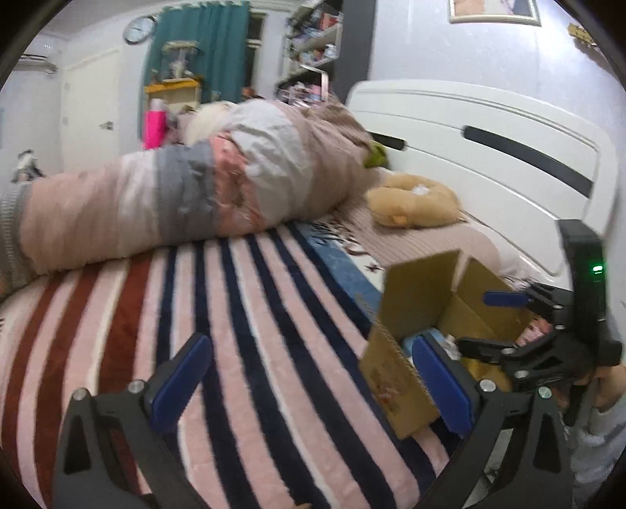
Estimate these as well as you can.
In terms of distance to the camera, between point (170, 109) and point (493, 182) the larger belongs to point (170, 109).
Comparing point (141, 337) and point (372, 417), the more distant object is point (141, 337).
Depth comparison of point (408, 231) and point (285, 83): the farther is point (285, 83).
